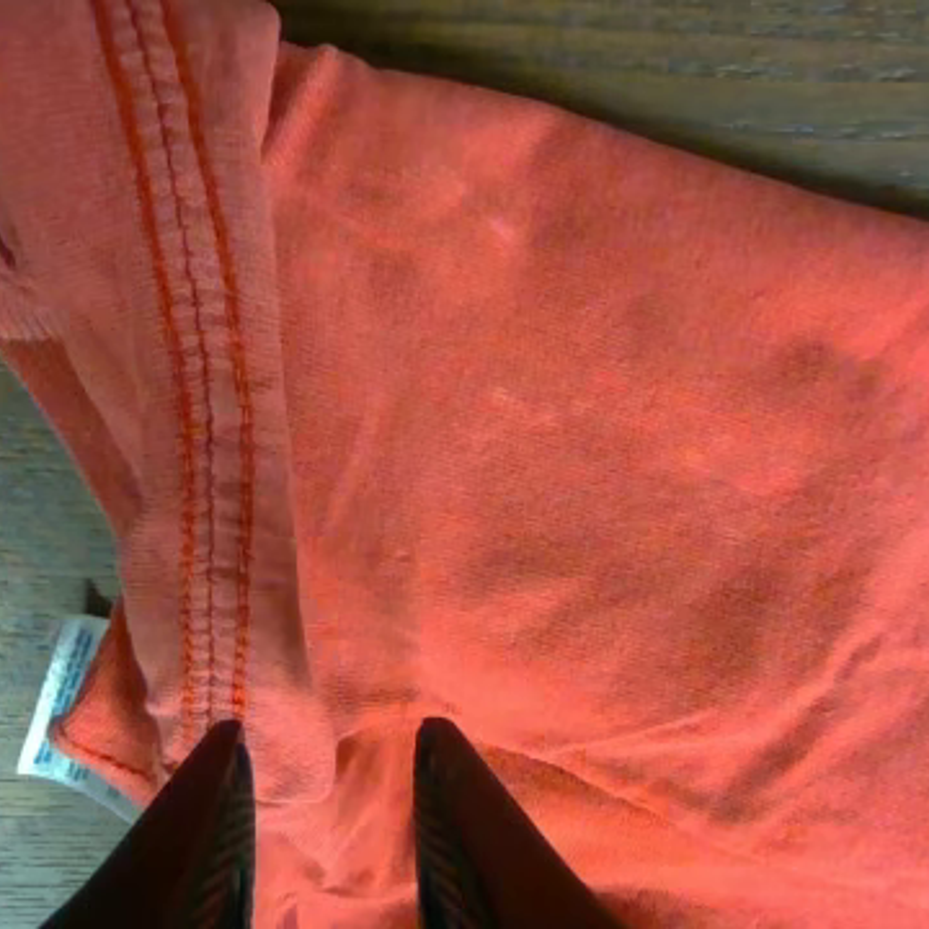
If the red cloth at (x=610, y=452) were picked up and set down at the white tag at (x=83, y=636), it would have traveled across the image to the left.
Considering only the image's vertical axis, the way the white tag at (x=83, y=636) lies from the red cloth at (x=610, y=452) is down.
